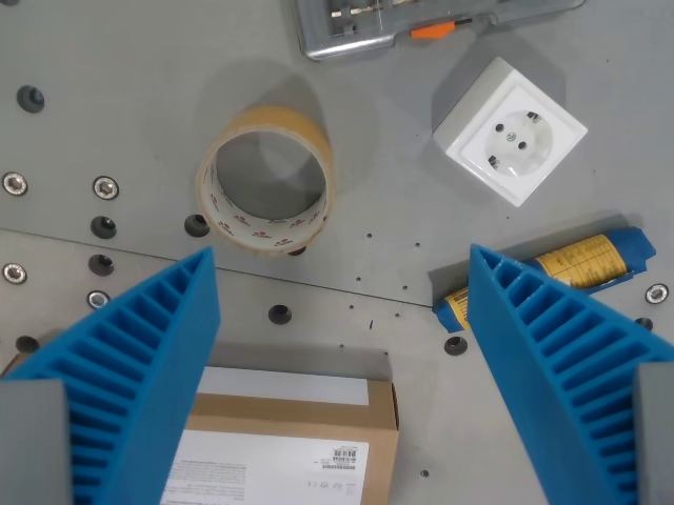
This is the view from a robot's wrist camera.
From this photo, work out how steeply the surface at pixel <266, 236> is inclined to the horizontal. 90 degrees.
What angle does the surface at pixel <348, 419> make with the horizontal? 89 degrees.
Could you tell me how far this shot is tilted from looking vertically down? 25 degrees.
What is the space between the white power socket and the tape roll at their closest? 7 cm.
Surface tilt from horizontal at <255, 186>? 0 degrees.
